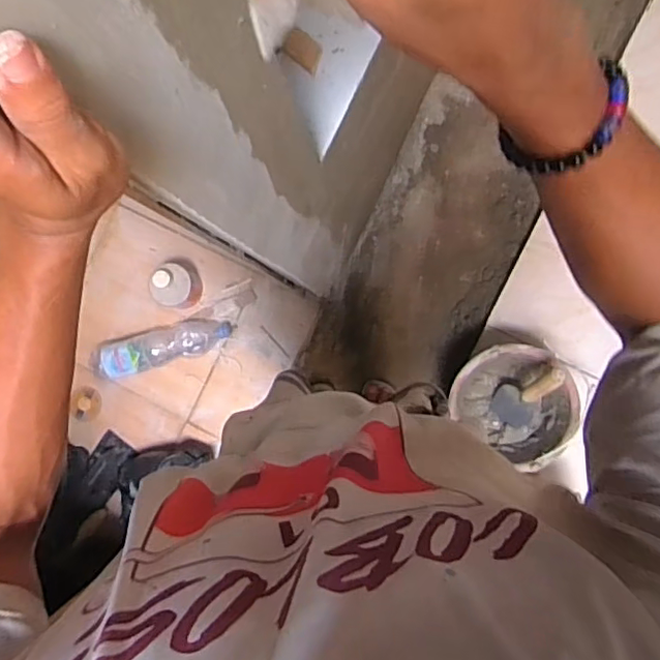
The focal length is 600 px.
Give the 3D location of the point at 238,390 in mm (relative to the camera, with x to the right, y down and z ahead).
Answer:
(-230, 152, 1497)

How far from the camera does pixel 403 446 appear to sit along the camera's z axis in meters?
0.454

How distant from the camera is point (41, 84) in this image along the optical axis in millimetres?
216

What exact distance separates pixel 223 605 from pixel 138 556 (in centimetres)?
6.6

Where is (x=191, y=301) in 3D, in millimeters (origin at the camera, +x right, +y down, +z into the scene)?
(-345, -71, 1493)

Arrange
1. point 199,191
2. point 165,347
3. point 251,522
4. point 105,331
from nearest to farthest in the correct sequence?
point 251,522, point 199,191, point 165,347, point 105,331

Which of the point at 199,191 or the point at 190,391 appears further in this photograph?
the point at 190,391

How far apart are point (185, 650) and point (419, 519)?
0.128 metres

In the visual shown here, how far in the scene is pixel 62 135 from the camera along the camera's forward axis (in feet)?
0.760

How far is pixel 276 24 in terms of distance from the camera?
0.284 metres

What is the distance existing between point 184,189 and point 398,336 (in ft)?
3.654

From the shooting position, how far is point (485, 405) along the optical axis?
138.2 centimetres

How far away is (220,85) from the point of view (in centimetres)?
38.0

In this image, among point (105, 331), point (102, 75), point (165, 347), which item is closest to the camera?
point (102, 75)

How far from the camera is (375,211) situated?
1.442 metres

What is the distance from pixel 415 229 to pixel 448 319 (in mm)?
236

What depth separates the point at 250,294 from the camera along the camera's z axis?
1.481m

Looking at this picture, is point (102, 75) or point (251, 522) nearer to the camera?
point (102, 75)

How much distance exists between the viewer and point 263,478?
392 millimetres

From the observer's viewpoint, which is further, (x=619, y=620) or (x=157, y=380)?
(x=157, y=380)

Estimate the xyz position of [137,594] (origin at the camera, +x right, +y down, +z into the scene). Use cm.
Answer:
(-9.0, 12.3, 27.7)

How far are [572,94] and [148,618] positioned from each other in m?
0.288

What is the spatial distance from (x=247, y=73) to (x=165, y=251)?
1166 mm
